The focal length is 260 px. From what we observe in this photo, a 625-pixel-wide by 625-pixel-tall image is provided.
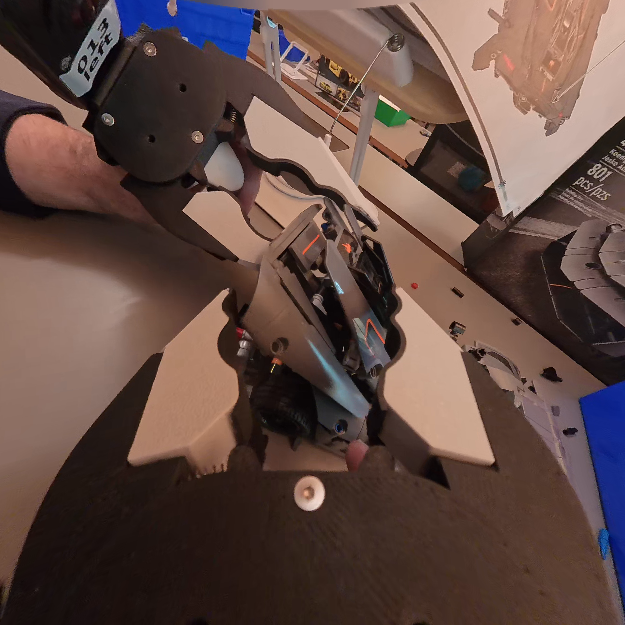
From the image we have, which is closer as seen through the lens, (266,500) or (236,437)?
(266,500)

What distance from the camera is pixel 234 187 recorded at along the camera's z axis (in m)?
0.177

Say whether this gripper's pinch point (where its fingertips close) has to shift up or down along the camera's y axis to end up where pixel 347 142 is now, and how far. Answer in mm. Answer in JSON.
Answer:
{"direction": "up", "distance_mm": 321}

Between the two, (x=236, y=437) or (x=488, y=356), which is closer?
(x=236, y=437)

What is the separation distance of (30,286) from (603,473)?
50.8 cm

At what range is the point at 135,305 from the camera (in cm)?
20.8

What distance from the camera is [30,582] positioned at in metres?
0.042

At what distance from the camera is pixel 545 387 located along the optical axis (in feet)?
0.971

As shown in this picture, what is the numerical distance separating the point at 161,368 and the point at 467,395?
0.298ft

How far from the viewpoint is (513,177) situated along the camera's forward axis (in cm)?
20.3

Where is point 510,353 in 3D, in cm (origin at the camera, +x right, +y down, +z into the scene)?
(23.5, 4.8, 31.1)

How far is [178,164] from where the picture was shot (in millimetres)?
140

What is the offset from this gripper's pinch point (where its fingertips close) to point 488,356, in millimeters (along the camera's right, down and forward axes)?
(187, 62, 128)

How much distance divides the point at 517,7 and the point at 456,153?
3.228 ft

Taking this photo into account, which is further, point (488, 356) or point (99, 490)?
point (488, 356)

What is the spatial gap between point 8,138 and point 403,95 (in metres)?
0.282

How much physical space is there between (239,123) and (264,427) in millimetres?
192

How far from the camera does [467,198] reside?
1148 millimetres

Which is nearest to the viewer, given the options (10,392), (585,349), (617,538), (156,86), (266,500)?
(266,500)

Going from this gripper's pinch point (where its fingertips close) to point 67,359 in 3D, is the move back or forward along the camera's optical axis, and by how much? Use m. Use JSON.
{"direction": "forward", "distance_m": 0.021}

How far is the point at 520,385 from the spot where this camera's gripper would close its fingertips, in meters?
0.255

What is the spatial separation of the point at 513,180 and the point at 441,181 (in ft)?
3.643

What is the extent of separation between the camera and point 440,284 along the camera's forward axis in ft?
1.140

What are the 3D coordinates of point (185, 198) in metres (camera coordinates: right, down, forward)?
(-0.072, -0.064, 0.148)

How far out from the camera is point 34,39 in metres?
0.078

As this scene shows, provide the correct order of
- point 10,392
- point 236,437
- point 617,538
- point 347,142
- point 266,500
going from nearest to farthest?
point 266,500 < point 236,437 < point 10,392 < point 617,538 < point 347,142

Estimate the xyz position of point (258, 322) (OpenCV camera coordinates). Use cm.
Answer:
(-2.4, 0.4, 11.5)
